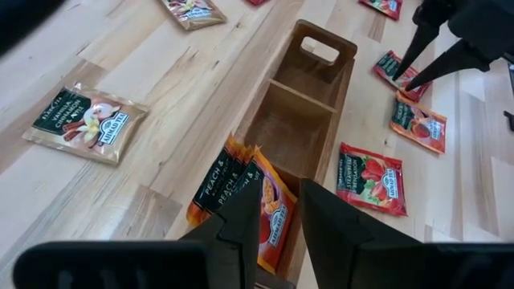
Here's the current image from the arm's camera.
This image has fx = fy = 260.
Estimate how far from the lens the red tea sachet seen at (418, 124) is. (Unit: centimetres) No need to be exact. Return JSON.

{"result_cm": 32}

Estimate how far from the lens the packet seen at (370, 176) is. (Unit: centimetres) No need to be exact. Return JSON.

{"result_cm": 27}

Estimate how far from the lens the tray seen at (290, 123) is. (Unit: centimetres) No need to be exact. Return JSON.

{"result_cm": 27}

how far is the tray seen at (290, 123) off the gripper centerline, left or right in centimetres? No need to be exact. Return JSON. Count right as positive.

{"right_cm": 2}

